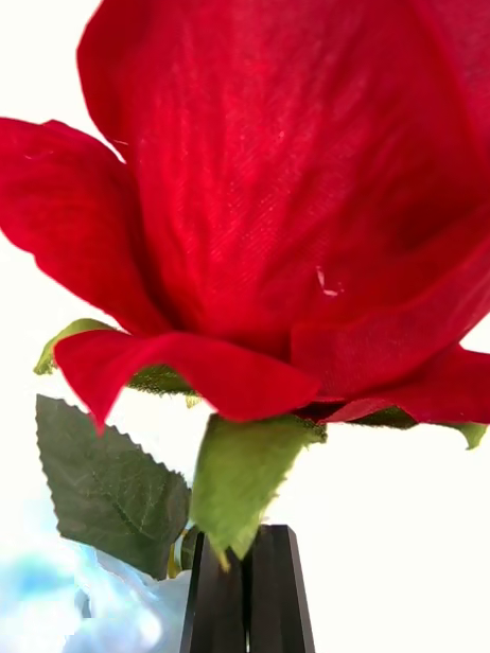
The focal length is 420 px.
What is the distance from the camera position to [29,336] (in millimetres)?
221

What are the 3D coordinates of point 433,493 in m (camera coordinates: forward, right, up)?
(0.234, 0.106, -0.094)

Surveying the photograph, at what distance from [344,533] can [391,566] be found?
3.6 centimetres

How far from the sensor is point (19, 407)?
0.23 meters

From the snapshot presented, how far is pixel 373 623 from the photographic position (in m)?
0.25

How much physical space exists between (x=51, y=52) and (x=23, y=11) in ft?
0.07

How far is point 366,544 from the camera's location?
239 mm

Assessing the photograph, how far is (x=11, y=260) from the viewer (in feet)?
0.70

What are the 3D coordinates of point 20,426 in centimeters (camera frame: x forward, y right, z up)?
(22.9, -12.5, -5.6)

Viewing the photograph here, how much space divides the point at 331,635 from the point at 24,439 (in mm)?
216

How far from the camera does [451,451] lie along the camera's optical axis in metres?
0.23

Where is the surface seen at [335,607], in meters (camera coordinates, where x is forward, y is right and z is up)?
(0.246, 0.054, -0.169)

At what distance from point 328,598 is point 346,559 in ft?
0.09

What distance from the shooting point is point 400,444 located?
229 mm

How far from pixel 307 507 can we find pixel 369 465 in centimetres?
4.3

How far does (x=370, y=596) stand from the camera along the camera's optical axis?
0.24 m

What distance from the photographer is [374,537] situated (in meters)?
0.24

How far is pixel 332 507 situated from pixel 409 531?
0.05m
